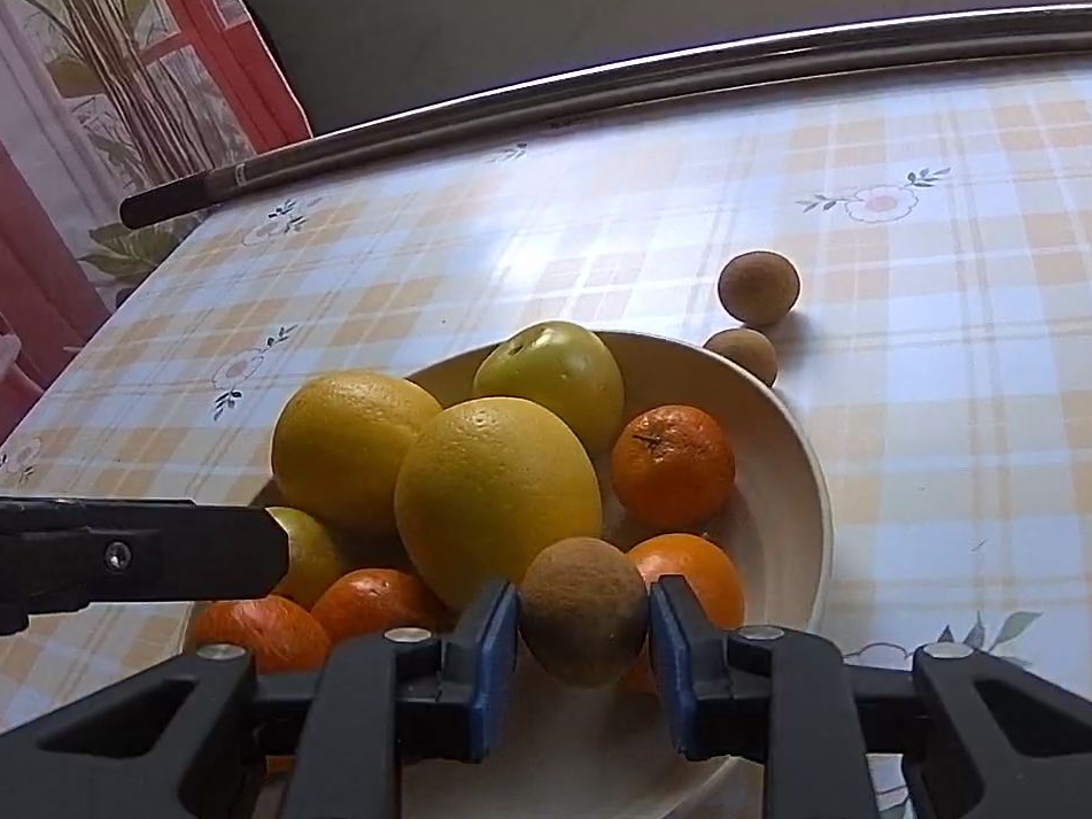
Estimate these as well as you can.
Suppose the photo is turned upside down. Does the orange fruit at pixel (674, 463) end up nearer the top than the small round brown fruit at pixel (757, 287)?
A) no
B) yes

B) yes

To look directly at the small round brown fruit at pixel (757, 287), should a person facing the camera head-on turn right or left?
A) left
B) right

A) left

Would the NumPy slice img[:, img.shape[1] // 2:] include the small round brown fruit at pixel (757, 287)?
A) no
B) yes

B) yes

If you slide a sheet of paper down over the printed photo from its top edge, which of the small round brown fruit at pixel (757, 287) or the orange fruit at pixel (674, 463) gets hidden first?
A) the orange fruit
B) the small round brown fruit

B) the small round brown fruit

